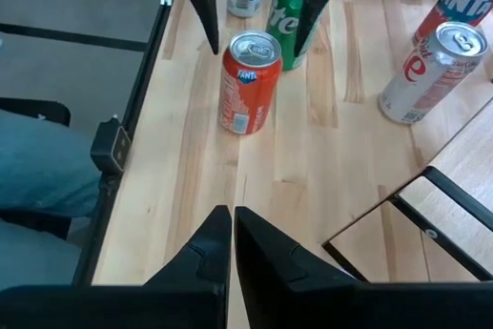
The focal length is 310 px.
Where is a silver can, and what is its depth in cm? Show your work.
Location: (444, 58)
Edges: (413, 52), (449, 91)
Span in pixels = sqrt((449 - 413)^2 + (91 - 52)^2) = 53 px
Physical span ≈ 6.3 cm
Depth = focal length * physical span / span in pixels = 310 * 6.3 / 53 = 36.8 cm
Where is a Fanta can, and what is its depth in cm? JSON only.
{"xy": [252, 55], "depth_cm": 31.9}
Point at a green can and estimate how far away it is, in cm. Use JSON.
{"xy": [283, 20], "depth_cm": 39.4}
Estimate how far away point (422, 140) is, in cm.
42.1
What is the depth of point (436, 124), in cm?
43.4
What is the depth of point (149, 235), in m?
0.352
